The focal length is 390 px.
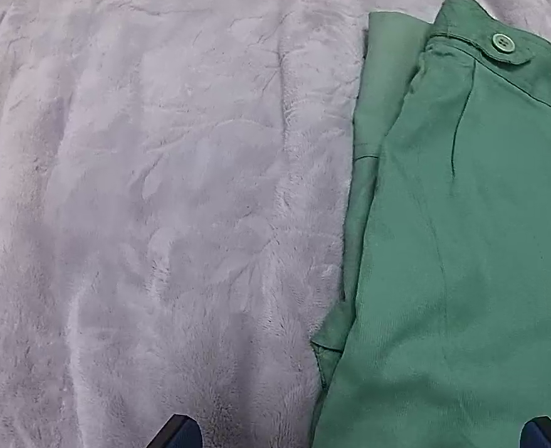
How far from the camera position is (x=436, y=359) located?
0.137 m

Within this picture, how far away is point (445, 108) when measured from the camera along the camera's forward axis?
180 mm

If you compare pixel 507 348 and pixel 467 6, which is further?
pixel 467 6

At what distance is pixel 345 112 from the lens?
19.2 centimetres

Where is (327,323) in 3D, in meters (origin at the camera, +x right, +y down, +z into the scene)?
(0.021, 0.041, 0.154)

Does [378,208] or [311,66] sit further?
[311,66]

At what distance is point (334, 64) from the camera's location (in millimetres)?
202

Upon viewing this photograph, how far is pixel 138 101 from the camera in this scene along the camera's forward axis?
20.8 cm

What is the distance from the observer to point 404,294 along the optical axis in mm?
146

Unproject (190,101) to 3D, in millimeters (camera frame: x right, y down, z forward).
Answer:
(-48, -68, 205)

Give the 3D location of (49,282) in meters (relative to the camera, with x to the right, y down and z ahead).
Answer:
(-0.114, 0.022, 0.169)

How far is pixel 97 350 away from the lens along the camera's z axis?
155 millimetres

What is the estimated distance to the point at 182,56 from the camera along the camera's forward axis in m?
0.220

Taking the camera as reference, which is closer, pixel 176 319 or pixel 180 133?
pixel 176 319

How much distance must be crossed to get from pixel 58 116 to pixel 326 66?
16.2 cm

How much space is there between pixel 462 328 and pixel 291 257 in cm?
8.0

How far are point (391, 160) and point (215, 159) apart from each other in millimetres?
84

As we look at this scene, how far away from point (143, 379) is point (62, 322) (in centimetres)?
5.1

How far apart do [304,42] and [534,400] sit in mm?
224

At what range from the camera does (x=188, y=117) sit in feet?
0.657

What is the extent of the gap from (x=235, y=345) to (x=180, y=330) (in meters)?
0.025
